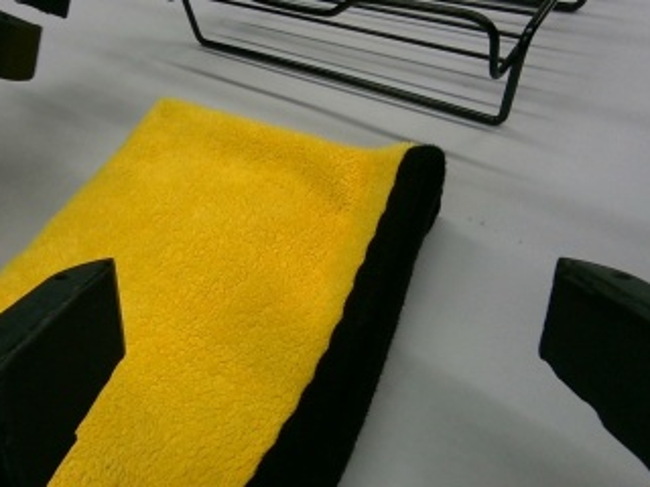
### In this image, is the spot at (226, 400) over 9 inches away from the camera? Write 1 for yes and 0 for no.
0

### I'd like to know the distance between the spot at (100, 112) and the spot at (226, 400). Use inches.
~8.0 inches

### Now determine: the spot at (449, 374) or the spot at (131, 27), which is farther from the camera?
the spot at (131, 27)

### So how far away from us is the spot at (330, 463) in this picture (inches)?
~4.7 inches

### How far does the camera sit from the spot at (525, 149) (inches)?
~7.7 inches

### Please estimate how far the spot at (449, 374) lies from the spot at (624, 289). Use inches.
~2.8 inches

